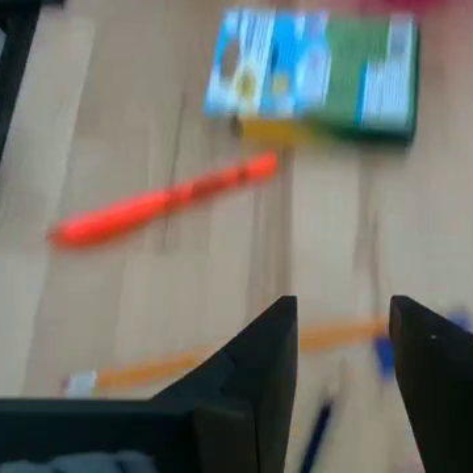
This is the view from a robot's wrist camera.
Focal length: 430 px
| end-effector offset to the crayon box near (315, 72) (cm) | left: 0 / up: 6 / forward: 16 |
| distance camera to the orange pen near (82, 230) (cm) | 23 |
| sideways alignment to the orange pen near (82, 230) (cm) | left: 13 |
